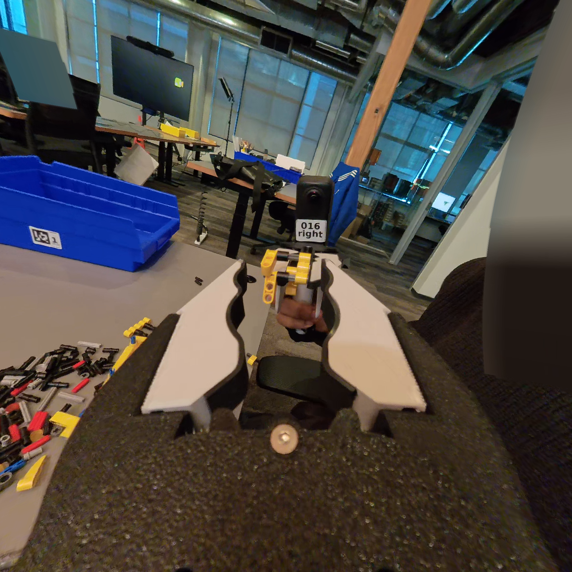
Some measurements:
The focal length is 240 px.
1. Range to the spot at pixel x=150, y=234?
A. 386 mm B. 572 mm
B
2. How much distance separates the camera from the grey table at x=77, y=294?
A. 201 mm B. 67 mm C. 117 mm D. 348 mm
D
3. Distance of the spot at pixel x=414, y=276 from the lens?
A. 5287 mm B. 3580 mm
B
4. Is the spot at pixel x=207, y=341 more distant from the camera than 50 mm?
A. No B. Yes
B
